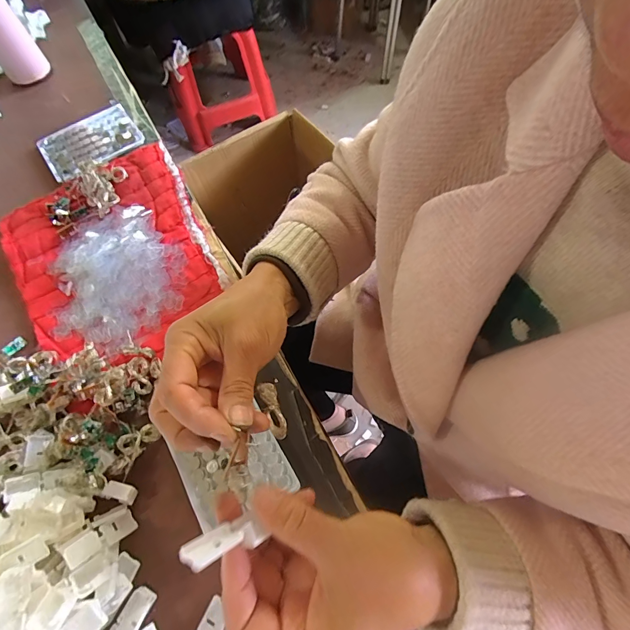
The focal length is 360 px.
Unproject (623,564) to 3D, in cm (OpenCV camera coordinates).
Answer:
(19.1, 15.4, 22.1)

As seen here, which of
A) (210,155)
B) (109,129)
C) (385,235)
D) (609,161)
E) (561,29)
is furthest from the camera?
(210,155)

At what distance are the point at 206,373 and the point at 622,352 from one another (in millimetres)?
229

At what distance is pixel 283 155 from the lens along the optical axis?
0.93m

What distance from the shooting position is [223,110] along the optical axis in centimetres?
133.8

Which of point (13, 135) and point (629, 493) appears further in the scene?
point (13, 135)

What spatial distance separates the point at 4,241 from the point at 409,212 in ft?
1.55

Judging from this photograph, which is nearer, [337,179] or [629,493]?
[629,493]

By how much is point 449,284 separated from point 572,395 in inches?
3.34

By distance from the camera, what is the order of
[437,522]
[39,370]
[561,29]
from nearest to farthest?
[561,29], [437,522], [39,370]

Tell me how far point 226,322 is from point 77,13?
794mm

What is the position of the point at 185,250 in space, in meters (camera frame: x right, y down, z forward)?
(-0.156, -0.078, 0.433)

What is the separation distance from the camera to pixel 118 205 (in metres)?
0.46

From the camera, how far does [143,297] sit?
409mm

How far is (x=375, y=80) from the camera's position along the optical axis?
1.59 meters

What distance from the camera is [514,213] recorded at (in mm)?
180

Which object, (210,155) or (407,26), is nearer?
(210,155)

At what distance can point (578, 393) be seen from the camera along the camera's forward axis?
0.600 feet

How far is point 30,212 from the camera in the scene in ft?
1.51

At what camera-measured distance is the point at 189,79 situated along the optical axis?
1.21 meters

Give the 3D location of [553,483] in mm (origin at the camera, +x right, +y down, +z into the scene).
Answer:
(142, 101, 213)

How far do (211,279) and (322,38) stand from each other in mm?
1870

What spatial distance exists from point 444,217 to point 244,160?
770 millimetres
